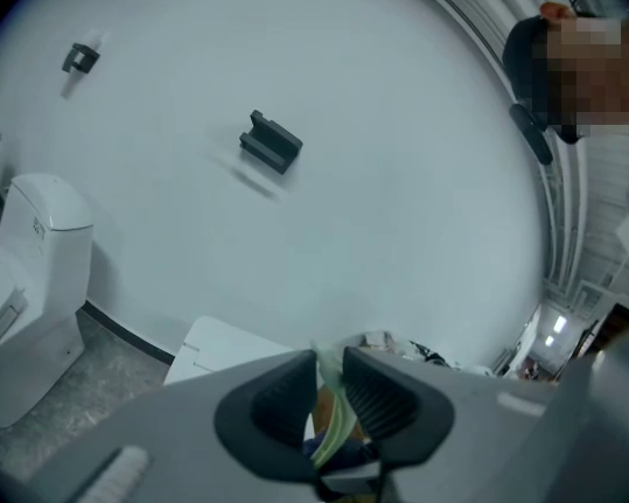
From this vantage point, how far off is the plain white wall seen at <391, 105>? In meters, please. Digits only. 0.543
Can you tell how far the dark bracket seen at <271, 142> is from the camera? In meters, please. Digits only. 0.506
Depth comparison between the surface at <168, 284> and the surface at <198, 325>: which is farther? surface at <168, 284>
